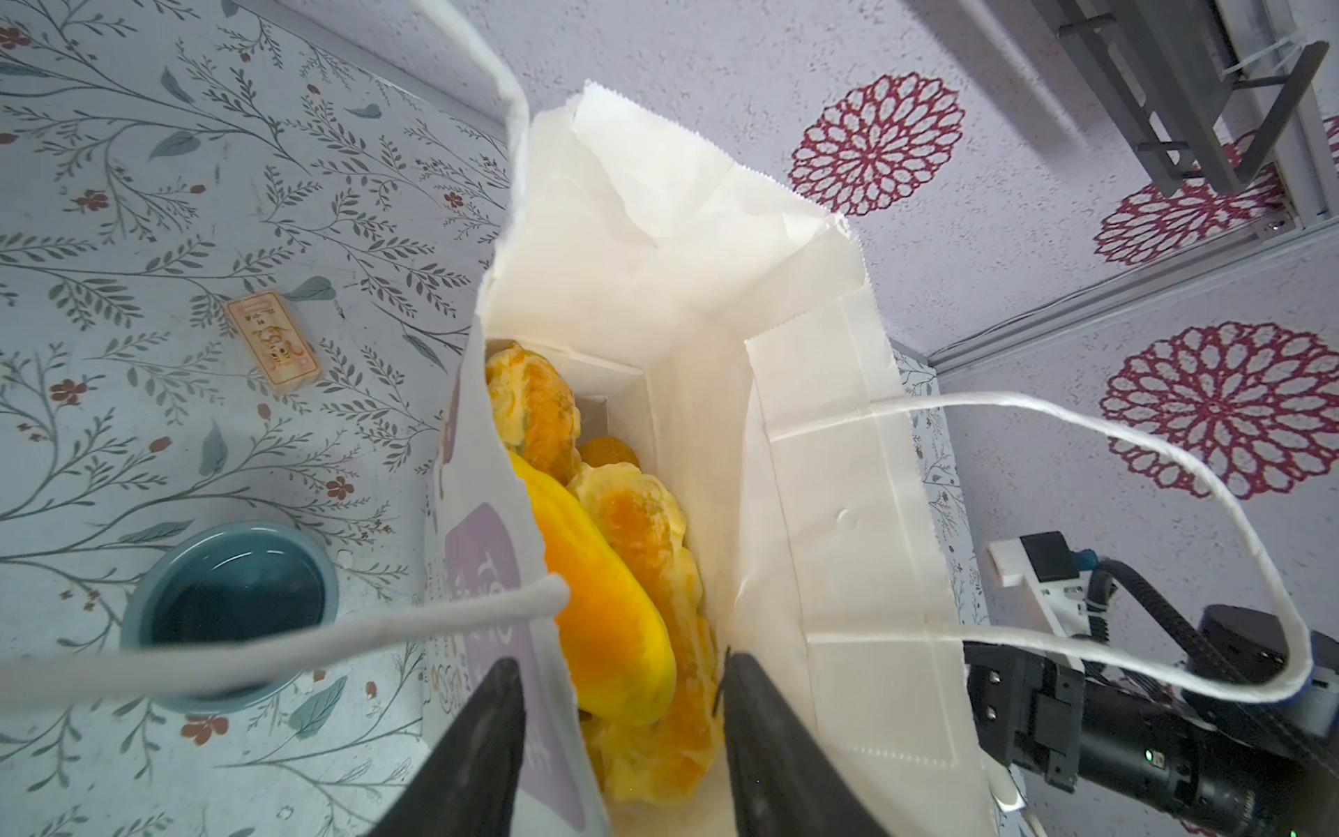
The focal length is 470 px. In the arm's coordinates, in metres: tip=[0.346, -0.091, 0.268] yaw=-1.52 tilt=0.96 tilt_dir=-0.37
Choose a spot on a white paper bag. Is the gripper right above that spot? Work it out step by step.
White paper bag: pixel (685, 286)
Where the gripper would land: (421, 637)
Gap right in the picture ≈ 0.057 m
Gap up in the picture ≈ 0.140 m
Picture right, in the arm's axes = (cos(yaw), sin(yaw)) = (cos(-1.52), sin(-1.52)) = (0.051, -0.999)
Picture up, in the arm's axes = (-sin(yaw), cos(yaw)) = (0.999, 0.051)
Move = gap right × picture right + gap up × picture up = 0.057 × (0.051, -0.999) + 0.140 × (0.999, 0.051) = (0.143, -0.050) m
Target = tip + move = (0.346, -0.091) + (0.143, -0.050) = (0.489, -0.141) m
Distance to move = √(0.143² + (-0.050)²) = 0.151 m
Lined up (within 0.02 m)? 0.151 ≥ 0.02, so no
